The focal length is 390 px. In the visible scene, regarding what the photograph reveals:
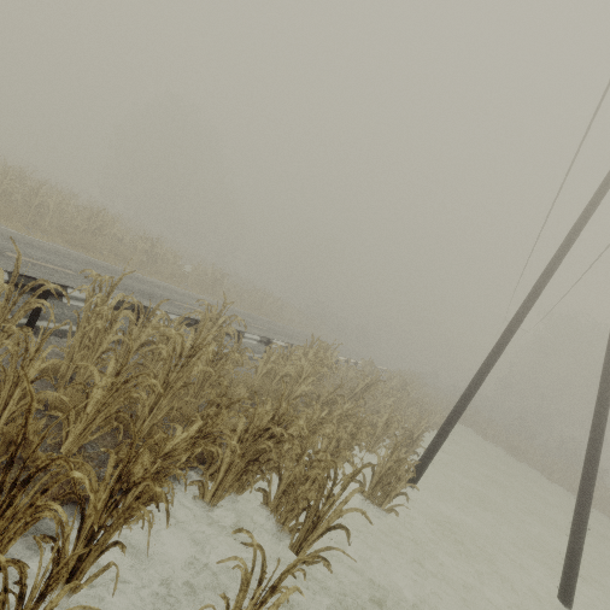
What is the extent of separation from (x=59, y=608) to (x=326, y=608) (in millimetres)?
3242

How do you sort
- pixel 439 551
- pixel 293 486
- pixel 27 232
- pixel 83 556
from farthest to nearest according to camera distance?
pixel 27 232
pixel 439 551
pixel 293 486
pixel 83 556

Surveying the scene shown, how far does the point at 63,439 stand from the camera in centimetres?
403

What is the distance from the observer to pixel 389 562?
21.8ft

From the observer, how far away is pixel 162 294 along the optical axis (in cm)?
1454

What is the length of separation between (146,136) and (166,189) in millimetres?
6471

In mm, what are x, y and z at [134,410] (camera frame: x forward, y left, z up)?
(5752, 2656, -1649)

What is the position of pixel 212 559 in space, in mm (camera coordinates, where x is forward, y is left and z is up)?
(4428, 1132, -3118)

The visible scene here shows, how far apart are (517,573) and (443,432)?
3980mm

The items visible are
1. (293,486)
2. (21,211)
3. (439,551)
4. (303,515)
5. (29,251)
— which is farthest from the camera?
(21,211)

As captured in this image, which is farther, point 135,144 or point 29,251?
point 135,144

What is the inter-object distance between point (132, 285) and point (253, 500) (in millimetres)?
9686

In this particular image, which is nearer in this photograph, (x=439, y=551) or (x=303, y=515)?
(x=303, y=515)

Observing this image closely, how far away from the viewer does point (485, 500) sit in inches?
602

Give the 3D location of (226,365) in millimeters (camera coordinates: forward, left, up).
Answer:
(6455, 1361, -1058)

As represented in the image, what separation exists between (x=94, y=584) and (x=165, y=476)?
1.10m

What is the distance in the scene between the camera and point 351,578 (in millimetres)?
5584

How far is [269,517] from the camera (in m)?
5.56

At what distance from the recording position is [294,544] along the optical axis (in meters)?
4.87

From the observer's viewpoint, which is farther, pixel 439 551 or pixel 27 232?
pixel 27 232

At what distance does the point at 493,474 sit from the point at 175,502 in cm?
2257
